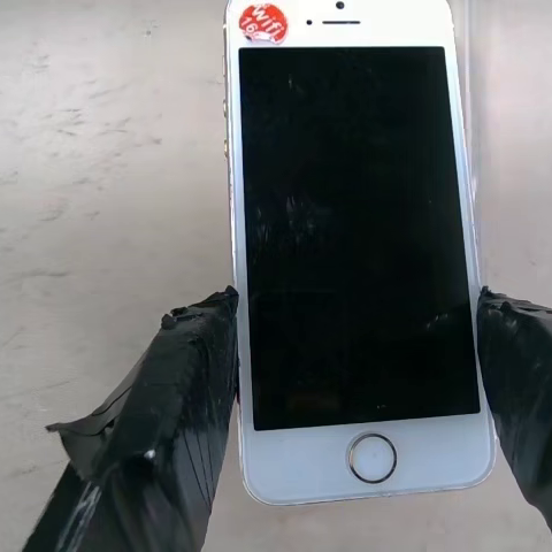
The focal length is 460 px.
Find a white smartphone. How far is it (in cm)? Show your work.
Pixel: (363, 403)
Endpoints: (234, 253), (474, 243)
Apparent span = √((474 − 234)² + (253 − 243)²) = 240 px
Actual span ≈ 5.4 cm
Distance = focal length × actual span / apparent span = 460 × 5.4 / 240 = 10.3 cm
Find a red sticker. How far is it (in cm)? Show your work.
Pixel: (263, 22)
Endpoints: (241, 18), (286, 26)
Apparent span = √((286 − 241)² + (26 − 18)²) = 46 px
Actual span ≈ 1.1 cm
Distance = focal length × actual span / apparent span = 460 × 1.1 / 46 = 11.0 cm
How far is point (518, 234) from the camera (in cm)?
11.3
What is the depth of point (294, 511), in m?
0.10
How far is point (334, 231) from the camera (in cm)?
10.0
